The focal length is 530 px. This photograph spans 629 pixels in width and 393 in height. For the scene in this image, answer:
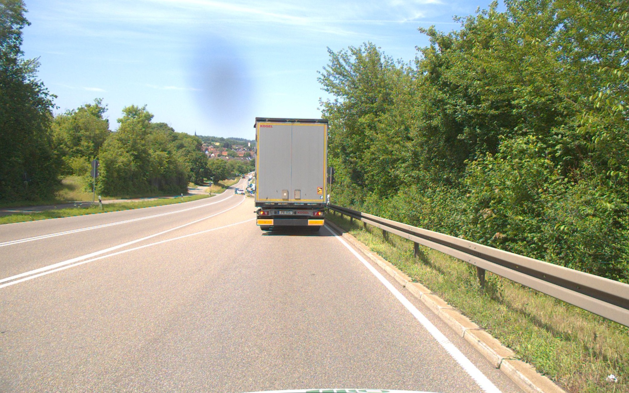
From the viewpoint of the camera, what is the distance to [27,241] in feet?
49.6

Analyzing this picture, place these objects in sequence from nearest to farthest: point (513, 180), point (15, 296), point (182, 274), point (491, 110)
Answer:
1. point (15, 296)
2. point (182, 274)
3. point (513, 180)
4. point (491, 110)

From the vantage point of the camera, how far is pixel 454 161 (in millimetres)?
17207

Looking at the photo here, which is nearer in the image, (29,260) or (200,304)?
(200,304)

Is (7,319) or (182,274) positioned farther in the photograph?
(182,274)

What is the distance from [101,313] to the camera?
6513 millimetres

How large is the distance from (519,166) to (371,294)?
4283 mm

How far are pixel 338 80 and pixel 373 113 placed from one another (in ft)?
10.4

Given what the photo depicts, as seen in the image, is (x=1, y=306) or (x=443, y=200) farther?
(x=443, y=200)

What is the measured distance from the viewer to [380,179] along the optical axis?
3164 cm

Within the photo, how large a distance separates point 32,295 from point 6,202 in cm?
3532

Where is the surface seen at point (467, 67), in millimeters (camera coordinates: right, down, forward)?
(4014, -3252, 14316)

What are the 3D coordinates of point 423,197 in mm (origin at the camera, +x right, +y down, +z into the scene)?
(4234, 174, 21643)

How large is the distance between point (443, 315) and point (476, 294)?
941 mm

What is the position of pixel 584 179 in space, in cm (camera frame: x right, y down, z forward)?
(483, -23, 965)

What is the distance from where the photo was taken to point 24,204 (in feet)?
128

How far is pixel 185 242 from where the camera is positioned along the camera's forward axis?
51.1 ft

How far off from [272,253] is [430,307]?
6.54 metres

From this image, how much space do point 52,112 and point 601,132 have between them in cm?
4359

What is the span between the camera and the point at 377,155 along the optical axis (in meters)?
28.4

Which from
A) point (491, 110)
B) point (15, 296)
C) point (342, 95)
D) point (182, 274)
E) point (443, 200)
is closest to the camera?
point (15, 296)

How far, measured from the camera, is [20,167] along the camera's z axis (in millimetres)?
41173

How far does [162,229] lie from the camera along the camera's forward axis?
2037cm
